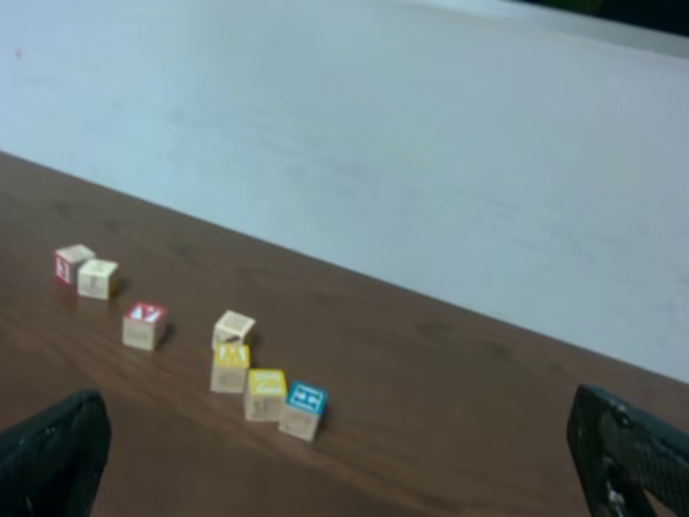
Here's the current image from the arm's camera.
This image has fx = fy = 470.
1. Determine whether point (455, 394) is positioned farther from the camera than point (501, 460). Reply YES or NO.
YES
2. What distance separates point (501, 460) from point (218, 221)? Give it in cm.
48.2cm
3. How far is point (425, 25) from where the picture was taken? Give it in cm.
52.2cm
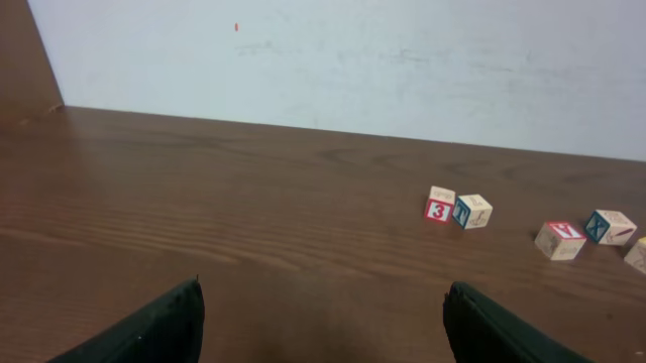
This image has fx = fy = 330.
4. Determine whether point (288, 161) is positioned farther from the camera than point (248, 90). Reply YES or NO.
NO
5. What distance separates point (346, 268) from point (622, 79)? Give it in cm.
55.0cm
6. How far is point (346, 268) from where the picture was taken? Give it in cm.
32.3cm
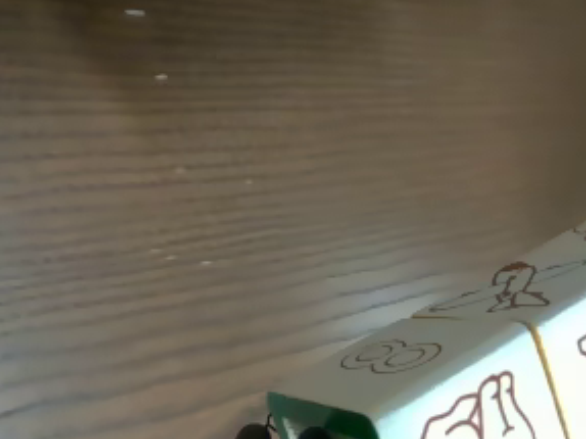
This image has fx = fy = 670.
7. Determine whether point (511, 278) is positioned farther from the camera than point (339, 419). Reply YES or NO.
YES
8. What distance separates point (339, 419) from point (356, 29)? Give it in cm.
16.1cm
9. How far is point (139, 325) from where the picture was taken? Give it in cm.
18.9cm
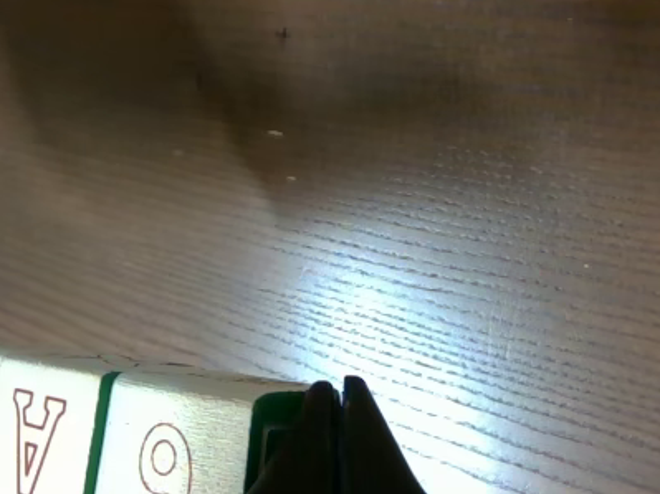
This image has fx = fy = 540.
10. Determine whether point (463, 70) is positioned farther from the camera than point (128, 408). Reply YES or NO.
YES
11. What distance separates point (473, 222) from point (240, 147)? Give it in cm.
9.0cm
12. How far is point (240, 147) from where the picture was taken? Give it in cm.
20.3cm
